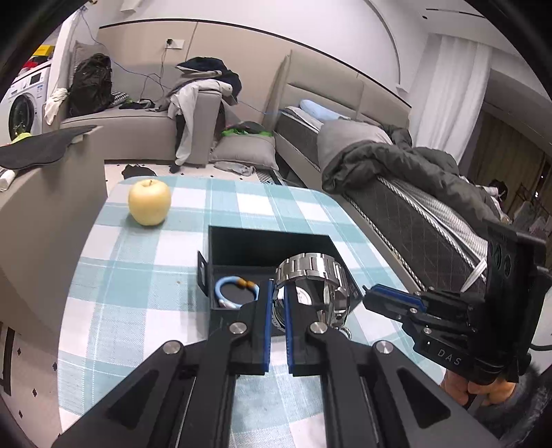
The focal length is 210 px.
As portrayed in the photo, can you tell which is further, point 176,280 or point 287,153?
point 287,153

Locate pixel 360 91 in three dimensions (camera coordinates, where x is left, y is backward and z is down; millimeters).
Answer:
(-893, -1722, -1514)

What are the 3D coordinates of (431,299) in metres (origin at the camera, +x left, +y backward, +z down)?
(-0.148, -0.156, 0.061)

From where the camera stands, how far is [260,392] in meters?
0.177

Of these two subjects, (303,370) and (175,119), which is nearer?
(303,370)

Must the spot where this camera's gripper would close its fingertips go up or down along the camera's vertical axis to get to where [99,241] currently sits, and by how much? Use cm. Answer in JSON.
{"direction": "up", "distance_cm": 2.6}

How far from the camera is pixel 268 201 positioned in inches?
19.15

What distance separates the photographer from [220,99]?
3.461ft

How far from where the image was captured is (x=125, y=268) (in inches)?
9.33

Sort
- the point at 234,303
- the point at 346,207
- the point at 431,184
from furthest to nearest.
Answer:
the point at 346,207, the point at 431,184, the point at 234,303

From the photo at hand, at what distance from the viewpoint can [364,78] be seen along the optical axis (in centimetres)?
165.6

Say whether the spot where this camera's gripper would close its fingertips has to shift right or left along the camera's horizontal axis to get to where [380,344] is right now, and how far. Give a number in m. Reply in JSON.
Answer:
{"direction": "right", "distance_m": 0.040}

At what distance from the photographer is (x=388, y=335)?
27.8 centimetres

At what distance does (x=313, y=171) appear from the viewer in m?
1.167

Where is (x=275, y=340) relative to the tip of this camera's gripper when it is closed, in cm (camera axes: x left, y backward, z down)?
(0.0, -10.4, 9.2)

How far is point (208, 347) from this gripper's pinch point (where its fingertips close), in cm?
6.9

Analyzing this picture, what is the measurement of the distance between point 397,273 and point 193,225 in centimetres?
64.9

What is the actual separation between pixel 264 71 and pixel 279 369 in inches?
81.02

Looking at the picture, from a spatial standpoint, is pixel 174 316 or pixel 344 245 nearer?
pixel 174 316

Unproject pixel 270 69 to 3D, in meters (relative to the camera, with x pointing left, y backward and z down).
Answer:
(0.045, -1.479, -1.484)

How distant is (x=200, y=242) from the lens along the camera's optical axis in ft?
1.062

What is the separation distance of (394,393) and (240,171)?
4.709ft

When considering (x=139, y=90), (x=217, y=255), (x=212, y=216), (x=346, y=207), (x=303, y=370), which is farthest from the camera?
(x=139, y=90)

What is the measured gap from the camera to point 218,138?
1.573 meters

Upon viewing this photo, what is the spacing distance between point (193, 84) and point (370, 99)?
1.854m

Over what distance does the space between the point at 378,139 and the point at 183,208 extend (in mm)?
1005

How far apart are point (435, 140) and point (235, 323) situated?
2854 millimetres
